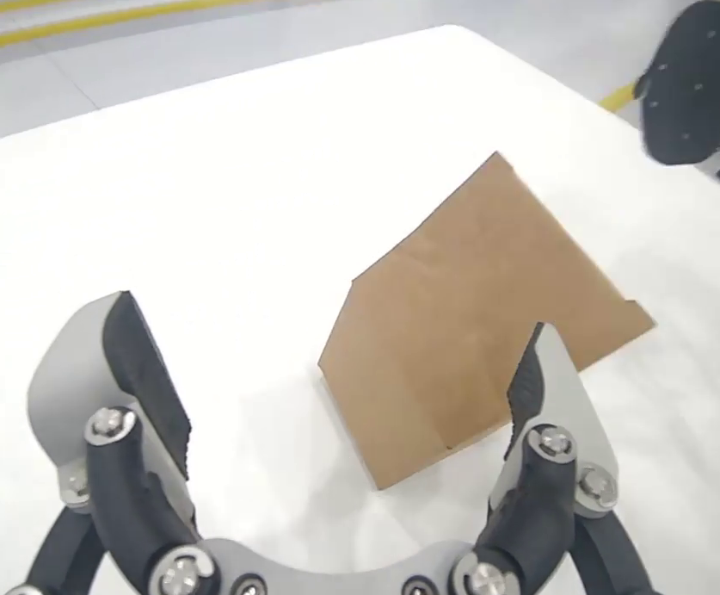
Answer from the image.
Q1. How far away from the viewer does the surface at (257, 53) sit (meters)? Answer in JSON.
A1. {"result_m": 1.784}

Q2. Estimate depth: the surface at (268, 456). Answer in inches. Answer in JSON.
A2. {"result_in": 8.7}

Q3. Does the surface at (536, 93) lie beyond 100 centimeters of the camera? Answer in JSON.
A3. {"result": false}

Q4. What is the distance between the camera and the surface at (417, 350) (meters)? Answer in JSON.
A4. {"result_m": 0.174}

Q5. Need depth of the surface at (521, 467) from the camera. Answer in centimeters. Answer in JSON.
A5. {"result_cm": 8.2}

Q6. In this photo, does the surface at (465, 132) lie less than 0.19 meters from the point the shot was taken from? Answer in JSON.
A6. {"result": false}

